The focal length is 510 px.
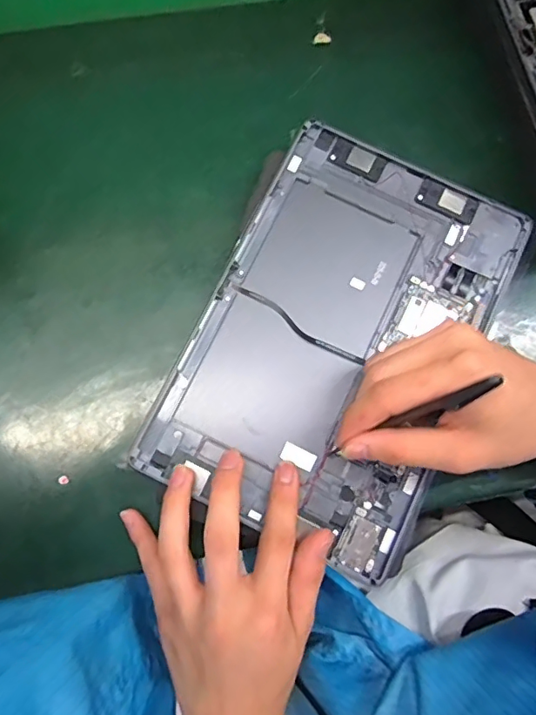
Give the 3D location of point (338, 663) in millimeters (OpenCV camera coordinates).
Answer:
(58, 252, 417)

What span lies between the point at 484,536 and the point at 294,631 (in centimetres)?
26.9

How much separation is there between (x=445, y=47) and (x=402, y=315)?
0.251m

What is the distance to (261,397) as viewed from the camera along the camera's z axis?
325 mm

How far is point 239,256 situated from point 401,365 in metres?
0.134

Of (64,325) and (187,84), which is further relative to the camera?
(187,84)

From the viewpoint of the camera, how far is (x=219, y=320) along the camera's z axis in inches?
13.04

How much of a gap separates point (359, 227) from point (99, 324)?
0.190m

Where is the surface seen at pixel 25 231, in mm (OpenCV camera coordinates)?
(-171, -89, 362)

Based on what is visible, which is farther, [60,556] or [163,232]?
[163,232]

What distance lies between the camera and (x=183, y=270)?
0.362 metres

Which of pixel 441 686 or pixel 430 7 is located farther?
pixel 430 7

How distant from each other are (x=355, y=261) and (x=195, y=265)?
113 mm

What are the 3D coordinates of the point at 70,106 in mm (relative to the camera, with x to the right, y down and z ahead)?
(-145, -185, 379)

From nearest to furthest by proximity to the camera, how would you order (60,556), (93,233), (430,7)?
(60,556)
(93,233)
(430,7)

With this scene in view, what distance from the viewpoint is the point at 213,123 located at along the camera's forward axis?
387mm

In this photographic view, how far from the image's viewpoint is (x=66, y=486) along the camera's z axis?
1.091ft

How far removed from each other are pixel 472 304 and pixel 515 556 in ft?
0.787

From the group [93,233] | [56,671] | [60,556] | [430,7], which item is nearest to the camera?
[56,671]

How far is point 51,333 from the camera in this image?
0.349m

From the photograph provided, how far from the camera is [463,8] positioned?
1.389ft

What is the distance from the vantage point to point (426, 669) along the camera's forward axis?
0.343 m

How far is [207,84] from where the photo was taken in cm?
38.8
